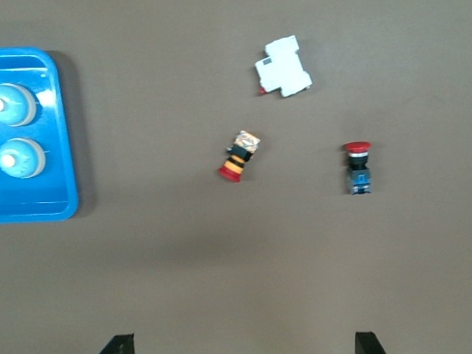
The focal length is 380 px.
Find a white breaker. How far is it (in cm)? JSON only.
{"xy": [282, 67], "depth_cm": 53.9}
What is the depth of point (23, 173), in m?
0.581
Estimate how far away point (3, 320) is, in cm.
68.4
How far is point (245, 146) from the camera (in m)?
0.574
